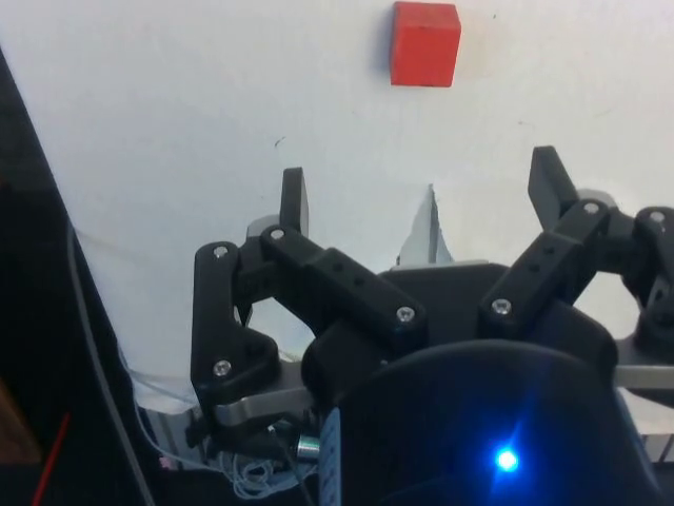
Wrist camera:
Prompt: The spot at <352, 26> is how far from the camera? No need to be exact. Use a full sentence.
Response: The distance between the lens and the spot at <352, 26> is 0.54m.

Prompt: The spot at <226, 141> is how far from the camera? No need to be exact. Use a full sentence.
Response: The distance between the lens and the spot at <226, 141> is 0.61m.

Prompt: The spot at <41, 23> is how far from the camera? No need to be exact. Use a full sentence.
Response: The distance between the lens and the spot at <41, 23> is 0.54m.

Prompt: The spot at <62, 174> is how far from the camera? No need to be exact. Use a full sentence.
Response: The distance between the lens and the spot at <62, 174> is 0.64m.

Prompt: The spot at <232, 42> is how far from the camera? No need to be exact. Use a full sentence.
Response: The distance between the lens and the spot at <232, 42> is 0.55m.

